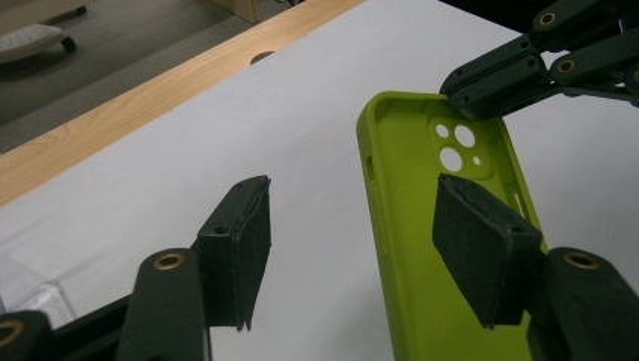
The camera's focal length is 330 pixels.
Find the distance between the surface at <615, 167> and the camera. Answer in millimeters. 292 millimeters
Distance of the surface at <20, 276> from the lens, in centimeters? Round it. 25 centimeters
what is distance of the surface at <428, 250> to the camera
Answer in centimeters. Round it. 13 centimeters
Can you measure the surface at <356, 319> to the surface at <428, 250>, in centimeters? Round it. 12 centimeters
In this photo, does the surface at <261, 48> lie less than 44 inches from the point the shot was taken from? yes
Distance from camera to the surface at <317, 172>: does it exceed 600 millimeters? no
